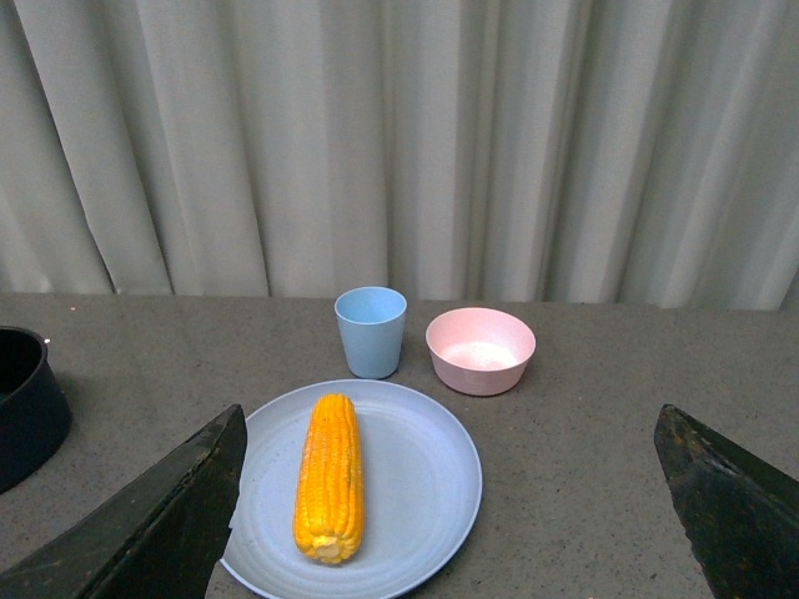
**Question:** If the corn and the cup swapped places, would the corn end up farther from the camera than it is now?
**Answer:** yes

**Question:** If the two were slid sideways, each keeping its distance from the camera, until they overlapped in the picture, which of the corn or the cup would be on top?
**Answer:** the corn

